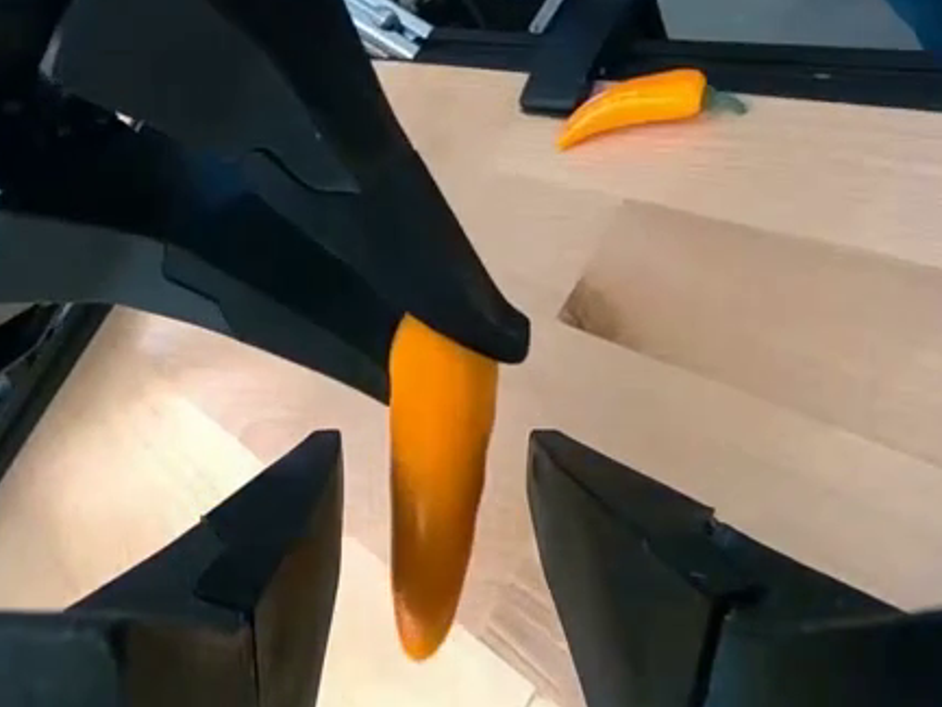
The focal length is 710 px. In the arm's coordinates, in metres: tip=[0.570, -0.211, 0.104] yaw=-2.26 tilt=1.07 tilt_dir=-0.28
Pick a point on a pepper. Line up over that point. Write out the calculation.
Pepper: pixel (436, 479)
Where the gripper would land: (447, 467)
Error right in the image: about 0.003 m
Error up in the image: about -0.005 m
Image right, in the arm's axes = (cos(yaw), sin(yaw)) = (cos(-2.26), sin(-2.26)) = (-0.636, -0.772)
Image up, in the arm's axes = (-sin(yaw), cos(yaw)) = (0.772, -0.636)
Move = error right * image right + error up * image up = 0.003 * (-0.636, -0.772) + (-0.005) * (0.772, -0.636) = (-0.006, 0.001) m
Target = tip + move = (0.570, -0.211) + (-0.006, 0.001) = (0.564, -0.210) m
Length of the move = sqrt((-0.006)^2 + 0.001^2) = 0.006 m
Lined up to begin with (within 0.02 m)? 0.006 < 0.02, so yes
